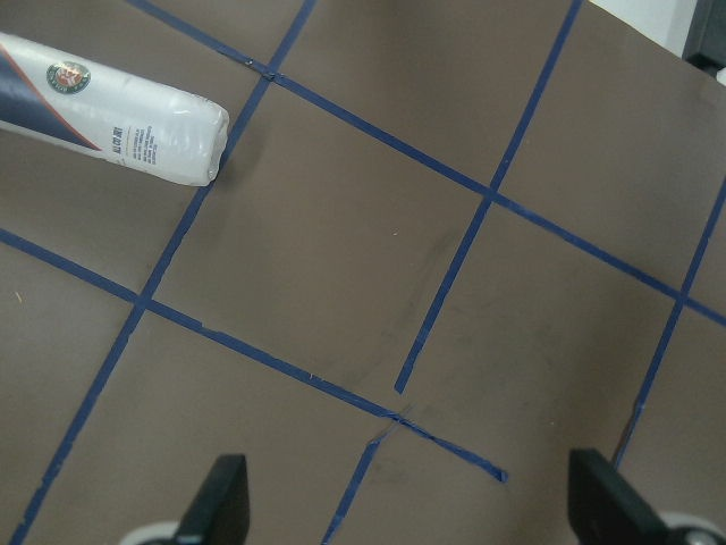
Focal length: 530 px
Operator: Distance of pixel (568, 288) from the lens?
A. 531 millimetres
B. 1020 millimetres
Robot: A
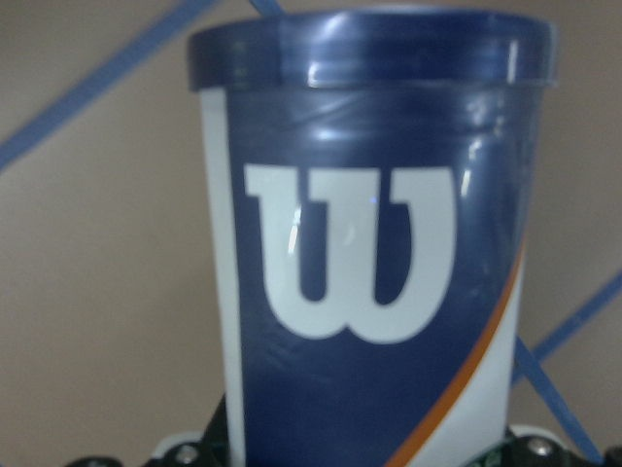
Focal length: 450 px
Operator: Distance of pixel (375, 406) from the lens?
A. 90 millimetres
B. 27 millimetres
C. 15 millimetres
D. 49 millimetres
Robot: A
